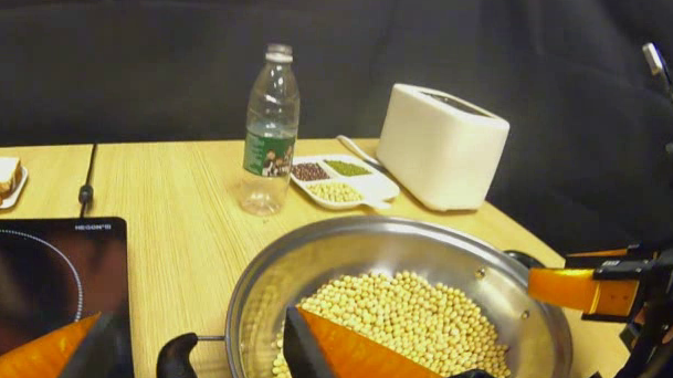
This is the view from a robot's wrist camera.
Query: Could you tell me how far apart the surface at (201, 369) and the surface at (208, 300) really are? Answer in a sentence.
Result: The estimated distance from the surface at (208, 300) to the surface at (201, 369) is 0.072 m.
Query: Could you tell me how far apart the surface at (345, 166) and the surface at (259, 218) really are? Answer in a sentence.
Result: The estimated distance from the surface at (259, 218) to the surface at (345, 166) is 0.209 m.
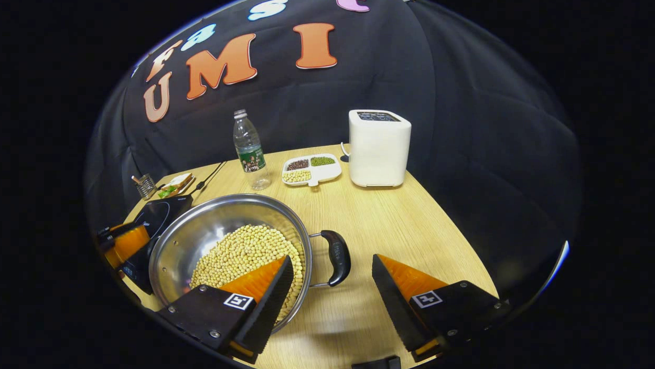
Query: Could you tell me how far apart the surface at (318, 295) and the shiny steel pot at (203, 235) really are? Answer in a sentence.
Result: The estimated distance from the shiny steel pot at (203, 235) to the surface at (318, 295) is 0.240 m.
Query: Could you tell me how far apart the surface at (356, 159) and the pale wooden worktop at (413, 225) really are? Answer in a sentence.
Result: The estimated distance from the pale wooden worktop at (413, 225) to the surface at (356, 159) is 0.187 m.
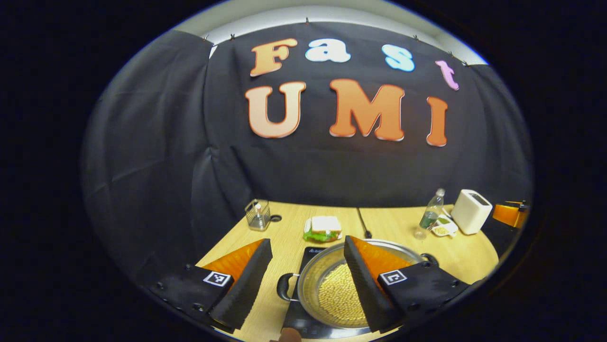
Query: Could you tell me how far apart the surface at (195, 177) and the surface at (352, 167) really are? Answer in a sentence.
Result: The estimated distance from the surface at (352, 167) to the surface at (195, 177) is 0.744 m.
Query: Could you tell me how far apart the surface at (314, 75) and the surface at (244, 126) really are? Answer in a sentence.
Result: The estimated distance from the surface at (244, 126) to the surface at (314, 75) is 0.449 m.
